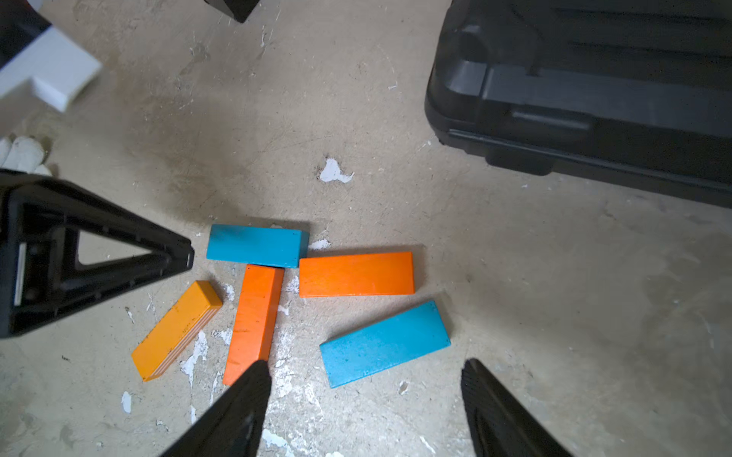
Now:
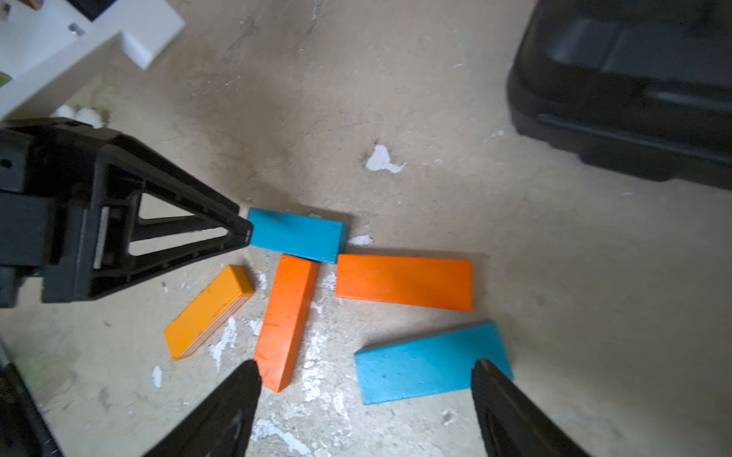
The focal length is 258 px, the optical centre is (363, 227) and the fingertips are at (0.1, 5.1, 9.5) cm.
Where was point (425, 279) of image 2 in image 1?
[376, 271]
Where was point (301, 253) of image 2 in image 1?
[265, 262]
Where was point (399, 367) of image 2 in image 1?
[359, 349]
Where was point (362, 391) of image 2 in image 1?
[329, 376]
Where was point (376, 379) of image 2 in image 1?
[340, 364]
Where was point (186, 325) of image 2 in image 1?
[154, 346]
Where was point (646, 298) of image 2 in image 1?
[543, 266]
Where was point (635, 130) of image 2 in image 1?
[514, 139]
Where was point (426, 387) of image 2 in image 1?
[382, 363]
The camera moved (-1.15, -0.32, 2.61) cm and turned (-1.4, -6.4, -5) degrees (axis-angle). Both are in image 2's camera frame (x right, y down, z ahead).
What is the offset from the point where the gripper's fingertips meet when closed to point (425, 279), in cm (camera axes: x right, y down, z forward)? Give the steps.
In image 1: (376, 271)
Lens distortion: small
Without the rotation = (376, 271) rotated by (1.4, 6.4, 5) degrees = (401, 267)
Disparity in x = 401 - 425 = -24 px
Pixels from centre = 401 - 363 = 38 px
Depth = (focal length * move right - pixels from centre * move ahead) / disparity = (258 * (-1.15) - 38 * 2.61) / (-24) = (-296.7 - 99.18) / (-24) = -395.88 / (-24) = 16.5 cm
Right of the camera: about 4.0 cm
Down from the camera: about 3.1 cm
From the fingertips = (right, down, depth) - fingertips = (4.0, 3.1, 16.5) - (0.1, 5.1, 9.5) = (3.9, -2.0, 7.0) cm
Between the fingers? no
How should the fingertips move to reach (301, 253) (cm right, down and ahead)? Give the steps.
In image 1: (265, 262)
Lens distortion: small
Without the rotation = (265, 262) rotated by (1.4, 6.4, 5) degrees = (295, 247)
Disparity in x = 295 - 301 = -6 px, too small to triangulate
Estimated depth: about 19.4 cm
Right of the camera = (x - centre x) * depth / focal length = (301 - 363) * 19.4 / 258 = -4.7 cm
Down from the camera = (y - centre y) * depth / focal length = (253 - 227) * 19.4 / 258 = 2.0 cm
From the fingertips = (right, down, depth) - fingertips = (-4.7, 2.0, 19.4) - (0.1, 5.1, 9.5) = (-4.8, -3.1, 9.9) cm
Between the fingers? no
